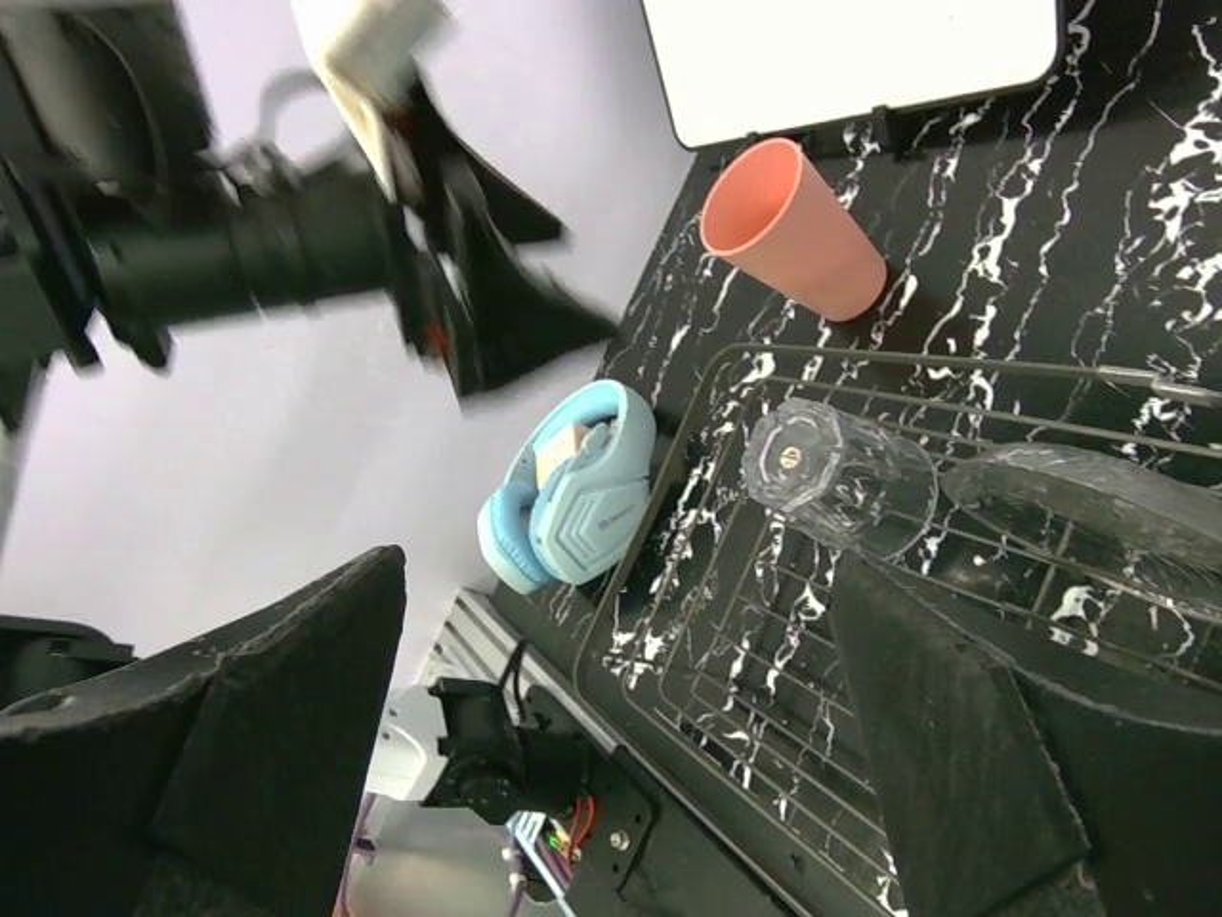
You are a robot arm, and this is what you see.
- where is the salmon-pink cup relative to the camera? answer as x, y, z in cm, using x right, y down, z forward.
= (9.9, -15.2, 47.6)
